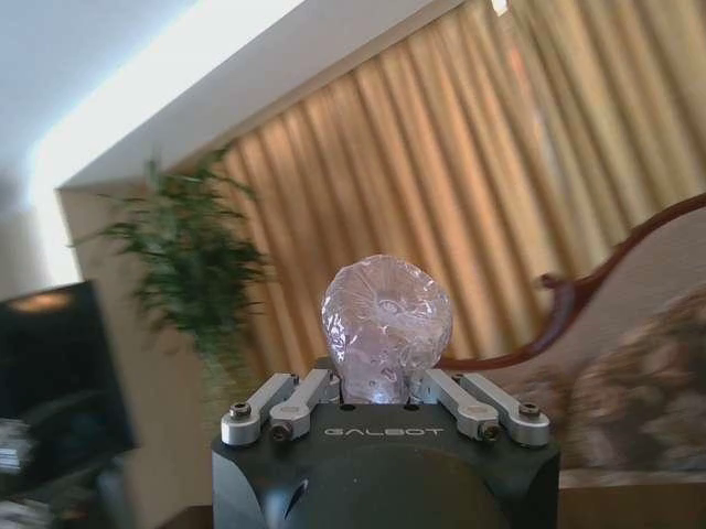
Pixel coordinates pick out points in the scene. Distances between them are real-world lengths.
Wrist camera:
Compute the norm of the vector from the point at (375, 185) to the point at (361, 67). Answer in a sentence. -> As the crow flies, the point at (375, 185) to the point at (361, 67) is 0.67 meters.
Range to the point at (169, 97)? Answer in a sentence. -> In camera coordinates, the point at (169, 97) has a depth of 2.04 meters.
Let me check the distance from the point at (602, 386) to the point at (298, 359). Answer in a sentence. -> The distance of the point at (602, 386) from the point at (298, 359) is about 1.87 meters.
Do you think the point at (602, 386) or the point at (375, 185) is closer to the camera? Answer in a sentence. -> From the camera's viewpoint, the closer of the point at (602, 386) and the point at (375, 185) is the point at (602, 386).
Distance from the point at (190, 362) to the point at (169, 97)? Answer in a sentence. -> The 3D distance between the point at (169, 97) and the point at (190, 362) comes to 1.75 meters.
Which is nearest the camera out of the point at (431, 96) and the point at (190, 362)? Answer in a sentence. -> From the camera's viewpoint, the closer of the point at (431, 96) and the point at (190, 362) is the point at (431, 96).
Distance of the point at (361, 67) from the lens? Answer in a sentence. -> Along the camera's viewing axis, the point at (361, 67) is 2.43 meters out.
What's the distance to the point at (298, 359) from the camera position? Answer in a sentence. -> The camera is separated from the point at (298, 359) by 2.77 meters.
